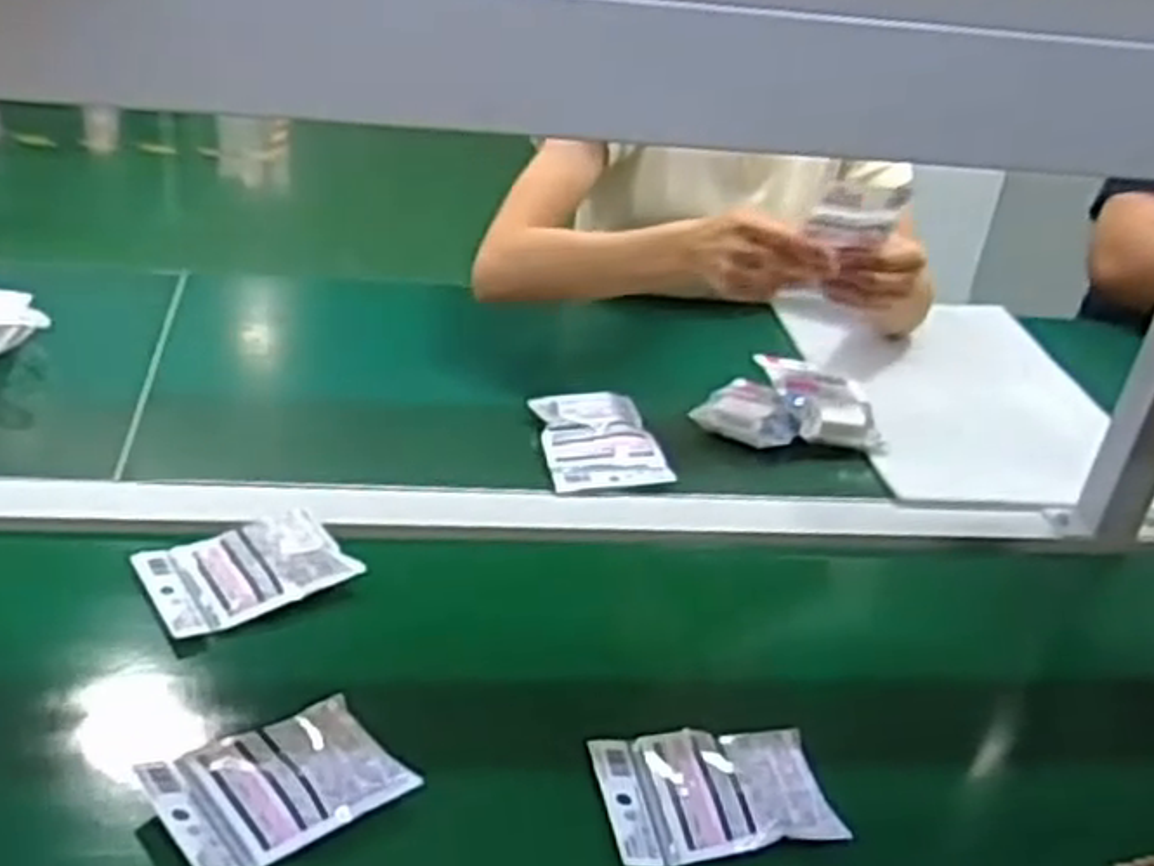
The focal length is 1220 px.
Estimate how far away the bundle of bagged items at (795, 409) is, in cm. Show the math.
Endpoints: (690, 410), (878, 443)
Real size ≈ 17.2 cm
Size in pixels = √((878 − 690)² + (443 − 410)²) = 191 px
Depth = focal length × real size ÷ size in pixels = 1220 × 17.2 ÷ 191 = 109.9 cm
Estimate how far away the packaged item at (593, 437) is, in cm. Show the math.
Endpoints: (528, 402), (675, 481)
Real size ≈ 14.0 cm
Size in pixels = √((675 − 528)² + (481 − 402)²) = 167 px
Depth = focal length × real size ÷ size in pixels = 1220 × 14.0 ÷ 167 = 102.3 cm
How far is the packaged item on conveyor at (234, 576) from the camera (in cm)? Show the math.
Endpoints: (158, 618), (362, 562)
Real size ≈ 14.6 cm
Size in pixels = √((362 − 158)² + (618 − 562)²) = 212 px
Depth = focal length × real size ÷ size in pixels = 1220 × 14.6 ÷ 212 = 84.0 cm
